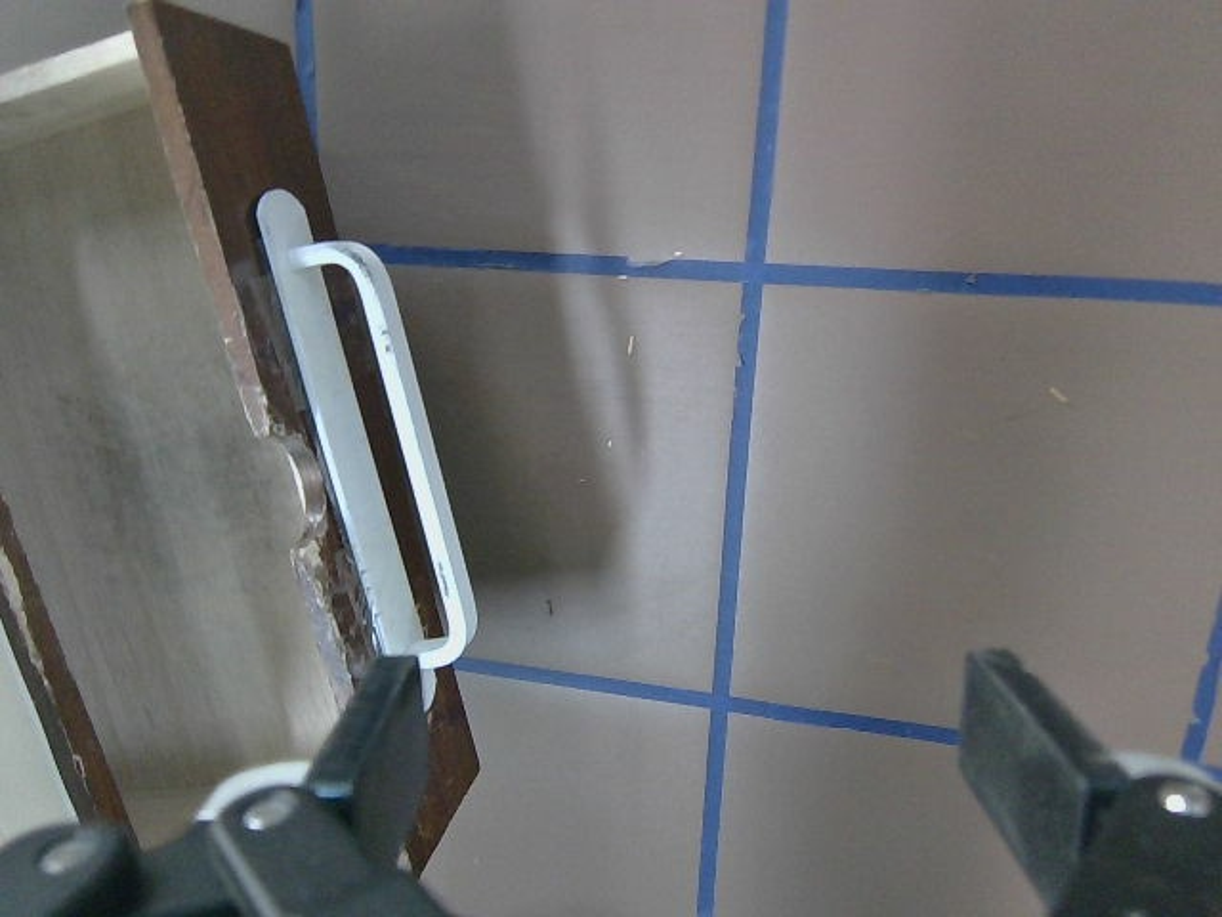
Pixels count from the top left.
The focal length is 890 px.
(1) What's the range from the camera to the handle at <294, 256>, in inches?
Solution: ~12.5in
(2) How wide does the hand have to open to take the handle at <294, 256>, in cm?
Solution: ~3.9cm
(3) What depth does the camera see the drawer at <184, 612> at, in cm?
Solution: ~41.4cm
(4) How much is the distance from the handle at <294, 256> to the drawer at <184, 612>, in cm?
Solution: ~19.4cm
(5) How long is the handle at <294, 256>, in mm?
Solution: ~165mm
